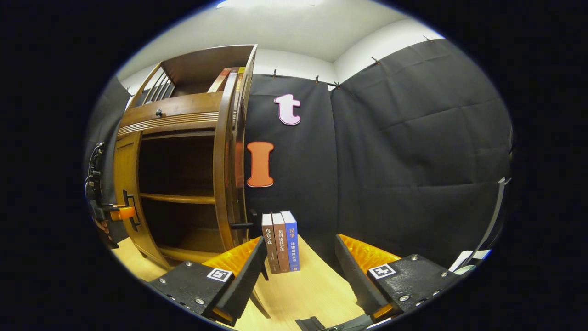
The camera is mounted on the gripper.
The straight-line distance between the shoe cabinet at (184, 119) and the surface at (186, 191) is 36.2 cm.
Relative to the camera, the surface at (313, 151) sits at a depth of 103.1 cm.
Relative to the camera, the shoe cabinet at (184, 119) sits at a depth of 33.6 cm.
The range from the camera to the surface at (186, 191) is 51.1 cm.
